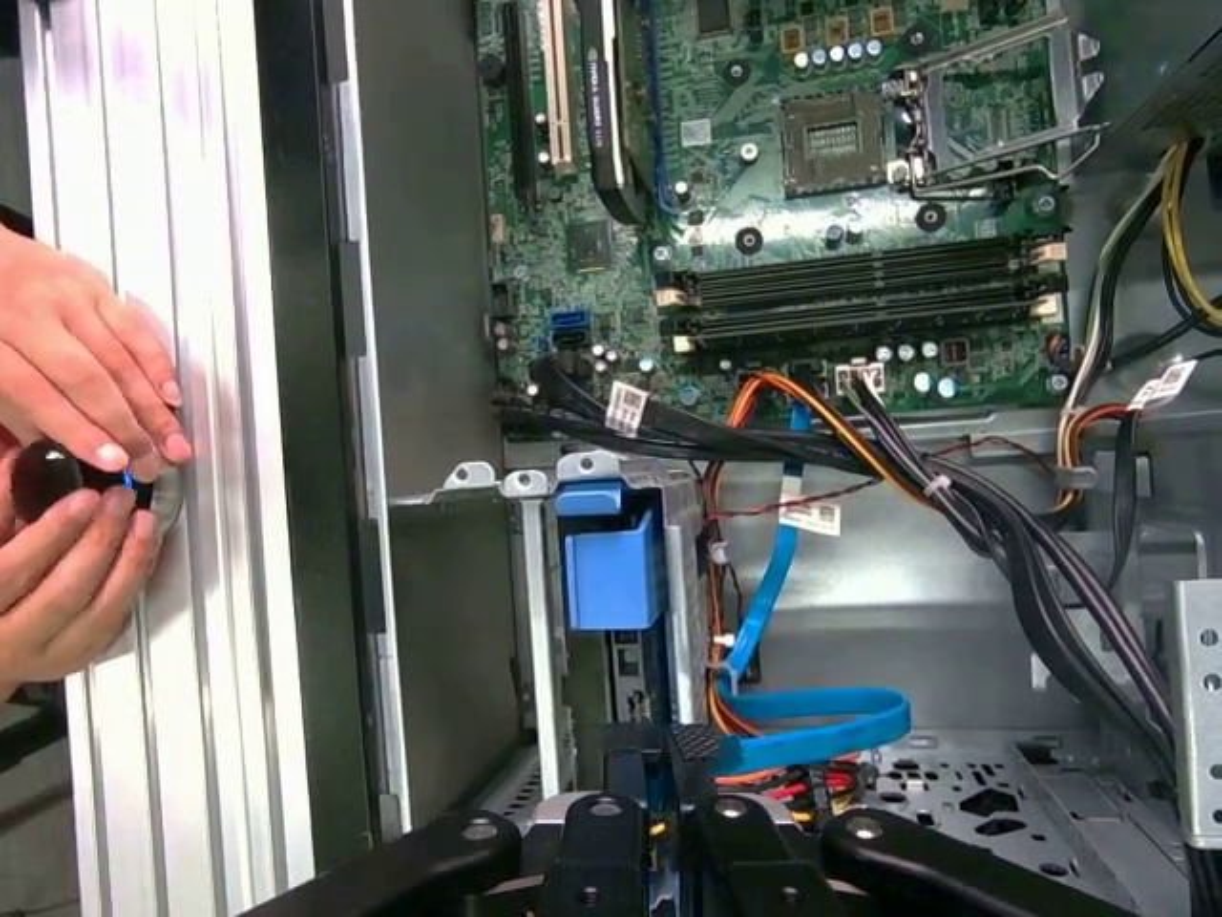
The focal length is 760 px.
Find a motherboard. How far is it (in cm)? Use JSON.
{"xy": [718, 205], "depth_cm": 33.8}
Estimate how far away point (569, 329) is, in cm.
34.9
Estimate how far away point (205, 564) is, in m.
0.42
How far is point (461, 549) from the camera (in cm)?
31.0
